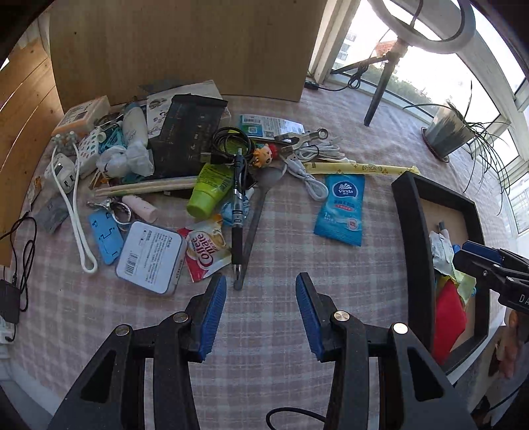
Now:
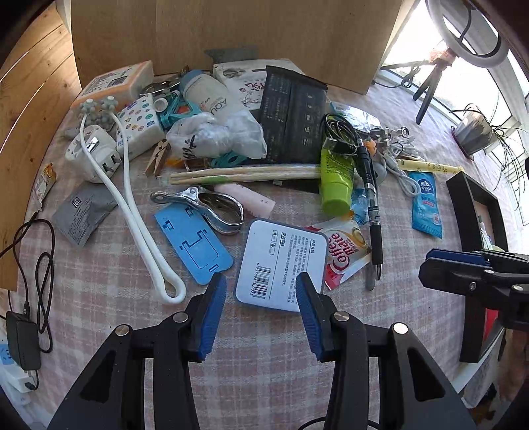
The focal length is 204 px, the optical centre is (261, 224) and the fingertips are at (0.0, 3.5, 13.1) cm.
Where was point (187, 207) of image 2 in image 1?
[107, 212]
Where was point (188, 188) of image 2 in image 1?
[106, 199]
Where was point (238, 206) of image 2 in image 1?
[128, 211]
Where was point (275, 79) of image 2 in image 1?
[174, 107]
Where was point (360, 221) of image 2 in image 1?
[228, 224]
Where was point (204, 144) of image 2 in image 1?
[111, 169]
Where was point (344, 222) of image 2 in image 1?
[209, 225]
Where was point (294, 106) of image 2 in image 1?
[186, 128]
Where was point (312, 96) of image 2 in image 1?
[205, 116]
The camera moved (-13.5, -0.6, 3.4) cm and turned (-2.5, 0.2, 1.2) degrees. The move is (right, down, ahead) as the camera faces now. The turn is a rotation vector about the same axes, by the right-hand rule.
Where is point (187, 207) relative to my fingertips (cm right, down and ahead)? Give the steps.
Same point in image 1: (107, 212)
Lens distortion: too large to triangulate
Estimated depth ~ 17.1 cm
Right of the camera ~ -6.5 cm
Down from the camera ~ -1.5 cm
From the fingertips = (right, down, depth) - fingertips = (-6.5, -1.5, 17.1) - (0.0, 3.5, 13.1) = (-6.5, -5.0, 4.0) cm
Between the fingers? no
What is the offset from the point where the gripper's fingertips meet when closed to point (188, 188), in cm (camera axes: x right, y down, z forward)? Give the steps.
Same point in image 1: (106, 199)
Lens distortion: too large to triangulate
Estimated depth ~ 16.2 cm
Right of the camera ~ -6.1 cm
Down from the camera ~ -3.0 cm
From the fingertips = (right, down, depth) - fingertips = (-6.1, -3.0, 16.2) - (0.0, 3.5, 13.1) = (-6.1, -6.5, 3.1) cm
Between the fingers? no
